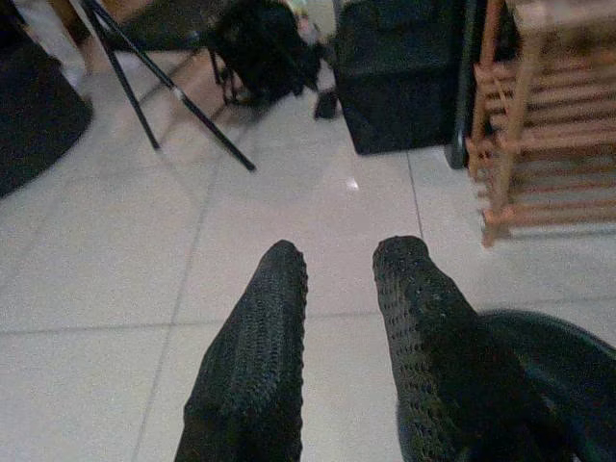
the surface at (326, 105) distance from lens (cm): 116.4
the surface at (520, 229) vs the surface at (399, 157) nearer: surface at (520, 229)
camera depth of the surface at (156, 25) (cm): 93.7
